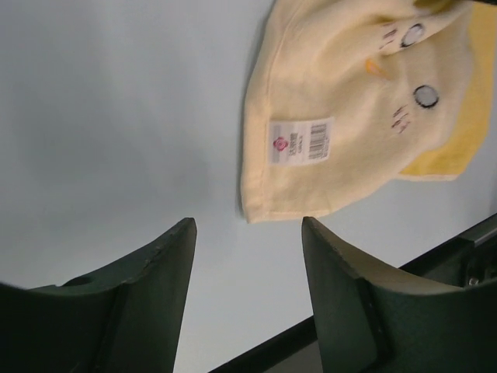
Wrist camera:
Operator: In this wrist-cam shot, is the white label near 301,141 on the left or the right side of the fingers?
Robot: right
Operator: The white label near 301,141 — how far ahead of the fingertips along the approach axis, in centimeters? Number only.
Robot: 6.6
